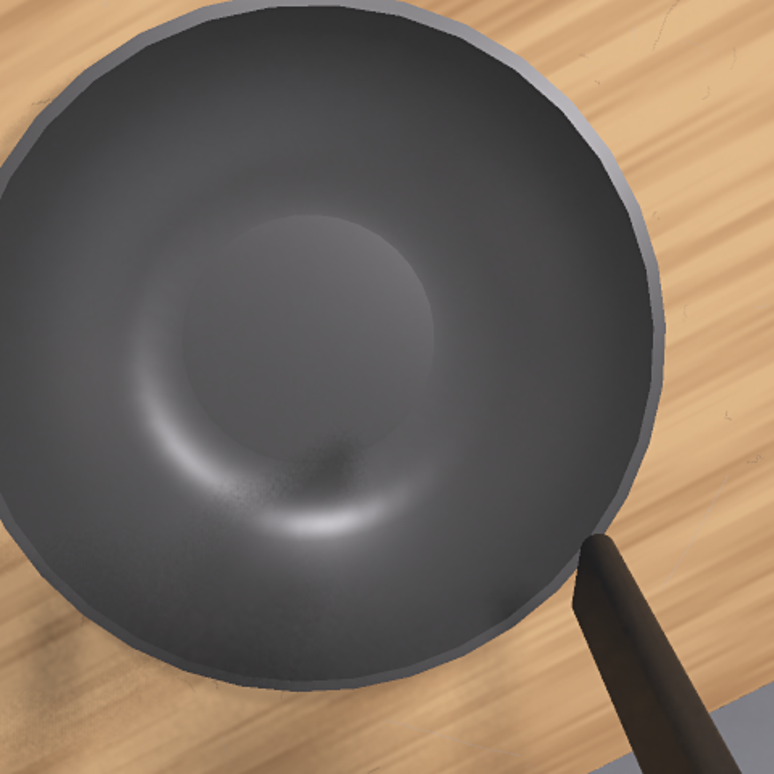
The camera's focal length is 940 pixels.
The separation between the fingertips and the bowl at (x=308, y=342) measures 10.3 cm.
